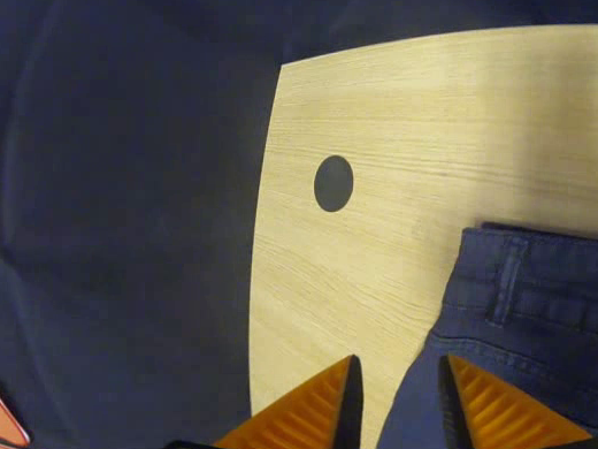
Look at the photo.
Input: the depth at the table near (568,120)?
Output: Approximately 6.8 in
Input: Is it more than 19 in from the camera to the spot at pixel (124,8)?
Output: No
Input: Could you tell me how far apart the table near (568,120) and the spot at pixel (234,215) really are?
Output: Approximately 14.5 in
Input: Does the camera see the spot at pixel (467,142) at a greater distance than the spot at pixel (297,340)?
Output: No
